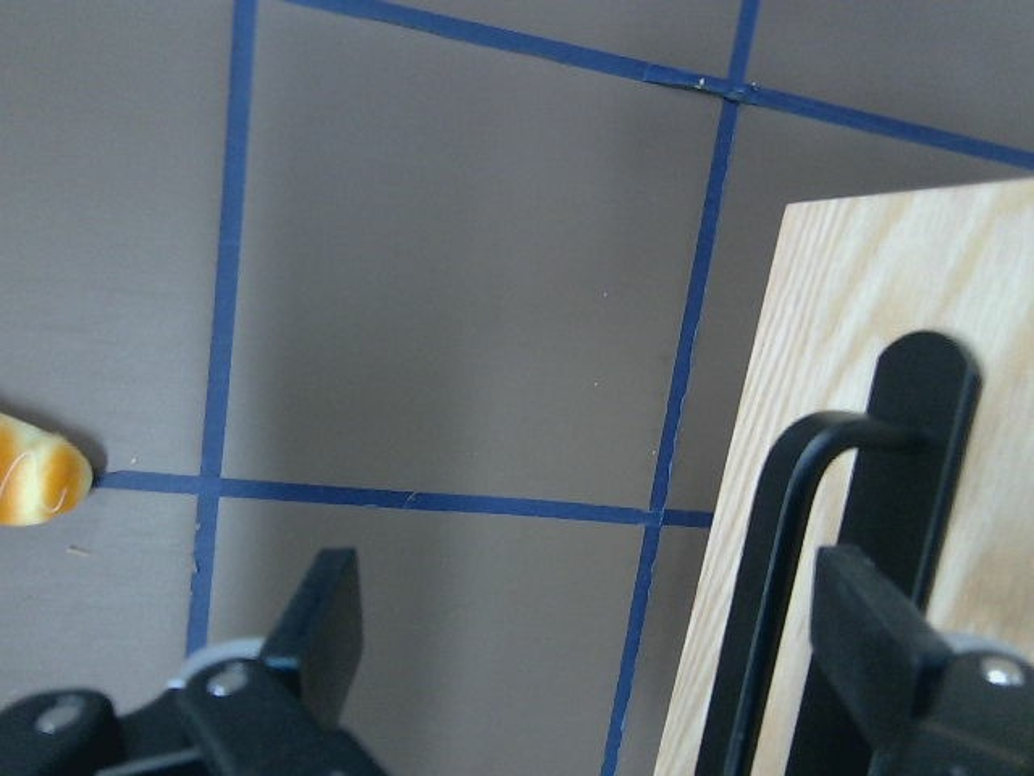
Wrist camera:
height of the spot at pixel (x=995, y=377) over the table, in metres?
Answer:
0.246 m
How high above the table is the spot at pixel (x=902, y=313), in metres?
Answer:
0.212 m
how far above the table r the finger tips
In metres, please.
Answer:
0.240 m
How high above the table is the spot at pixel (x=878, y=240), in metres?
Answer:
0.196 m
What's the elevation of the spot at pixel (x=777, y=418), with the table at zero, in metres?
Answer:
0.168 m
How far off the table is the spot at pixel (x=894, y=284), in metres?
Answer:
0.207 m
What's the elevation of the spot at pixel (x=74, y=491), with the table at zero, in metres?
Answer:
0.021 m
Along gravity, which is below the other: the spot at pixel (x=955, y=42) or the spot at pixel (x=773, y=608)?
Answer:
The spot at pixel (x=955, y=42)
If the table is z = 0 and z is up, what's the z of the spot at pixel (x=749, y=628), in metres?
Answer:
0.245 m
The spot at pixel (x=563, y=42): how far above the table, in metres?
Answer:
0.000 m
